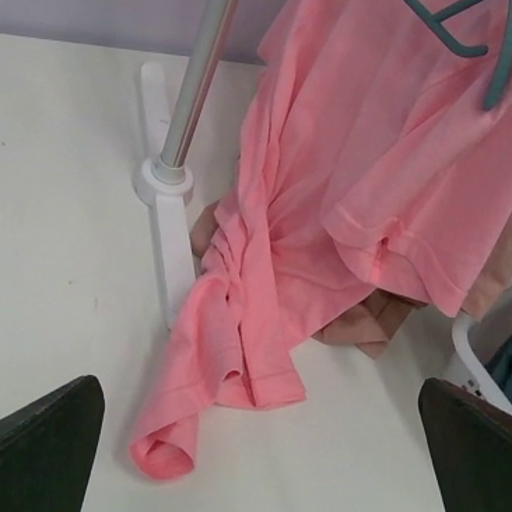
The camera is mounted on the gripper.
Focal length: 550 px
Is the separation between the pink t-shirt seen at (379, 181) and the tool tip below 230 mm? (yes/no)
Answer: no
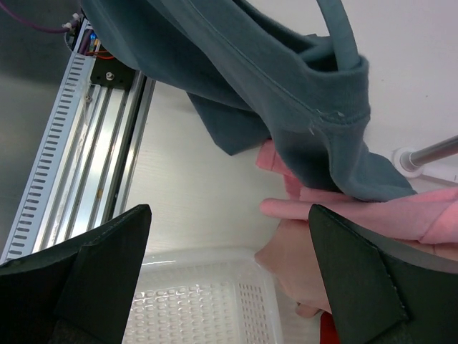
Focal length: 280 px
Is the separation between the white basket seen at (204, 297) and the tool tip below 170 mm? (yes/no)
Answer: no
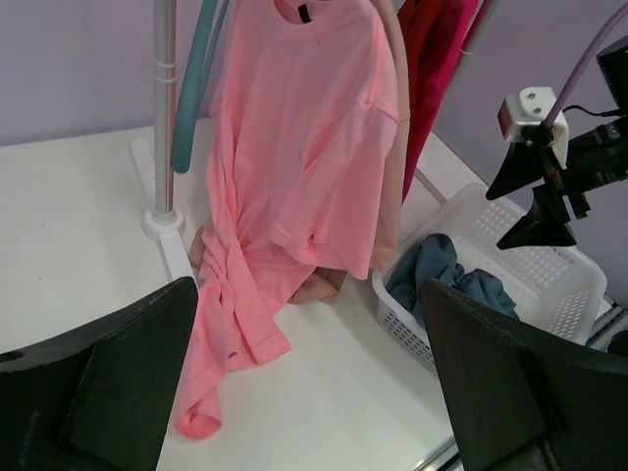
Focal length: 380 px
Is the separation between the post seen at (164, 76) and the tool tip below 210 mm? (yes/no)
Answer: no
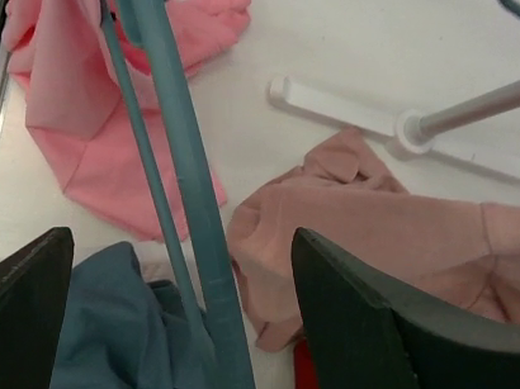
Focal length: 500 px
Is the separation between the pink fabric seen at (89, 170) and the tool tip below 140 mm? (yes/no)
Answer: no
